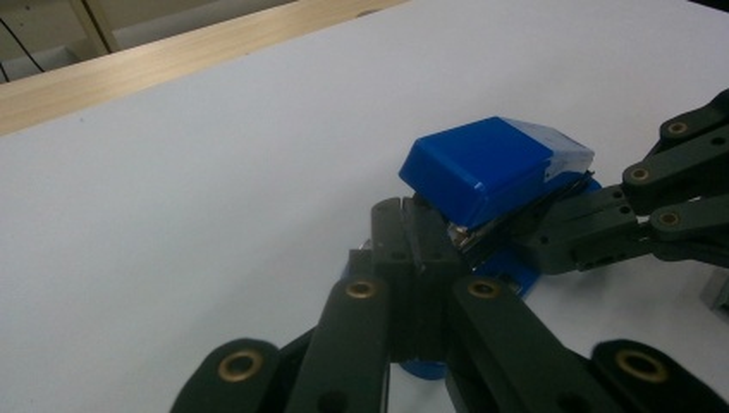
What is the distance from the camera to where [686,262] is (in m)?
0.17

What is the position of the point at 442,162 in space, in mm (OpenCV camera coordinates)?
(21, -12, 102)

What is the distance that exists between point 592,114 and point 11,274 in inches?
12.35

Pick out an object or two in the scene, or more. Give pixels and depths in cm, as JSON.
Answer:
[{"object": "blue stapler", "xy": [480, 172], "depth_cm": 9.9}]

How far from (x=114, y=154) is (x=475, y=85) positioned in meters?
0.22

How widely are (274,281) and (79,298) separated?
74mm

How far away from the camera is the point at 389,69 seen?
259 mm

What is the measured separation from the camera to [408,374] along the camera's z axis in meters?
0.13

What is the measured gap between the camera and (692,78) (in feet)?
0.90

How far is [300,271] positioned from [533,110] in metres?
0.18

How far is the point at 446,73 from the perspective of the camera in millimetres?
261

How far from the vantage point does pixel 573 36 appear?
307 millimetres

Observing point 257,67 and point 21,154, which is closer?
point 21,154

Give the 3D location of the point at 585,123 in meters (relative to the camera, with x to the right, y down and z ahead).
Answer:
(0.138, -0.052, 0.232)

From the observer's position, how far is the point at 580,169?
15.0 cm

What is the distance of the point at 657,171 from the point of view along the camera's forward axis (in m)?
0.13

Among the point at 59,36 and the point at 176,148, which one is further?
the point at 59,36
